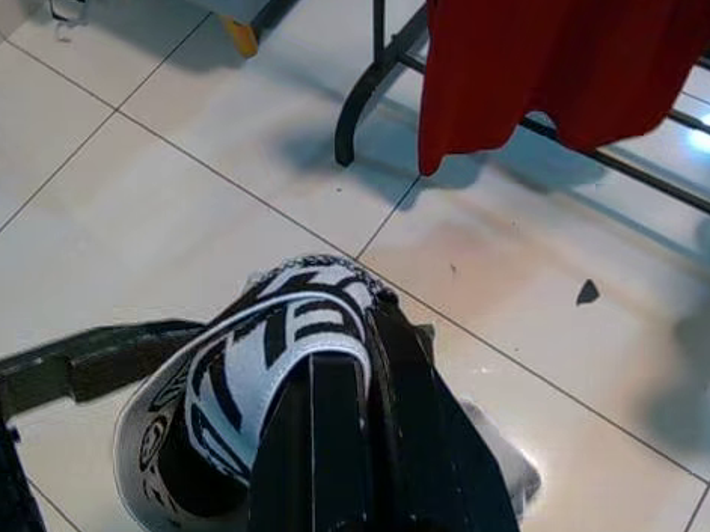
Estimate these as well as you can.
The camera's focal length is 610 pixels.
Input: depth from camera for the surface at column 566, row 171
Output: 94.8 cm
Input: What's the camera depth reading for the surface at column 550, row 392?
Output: 82.5 cm
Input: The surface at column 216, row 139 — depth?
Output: 102.1 cm
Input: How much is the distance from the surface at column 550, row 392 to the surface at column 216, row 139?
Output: 66.0 cm
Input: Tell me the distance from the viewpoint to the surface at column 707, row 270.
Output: 86.8 cm
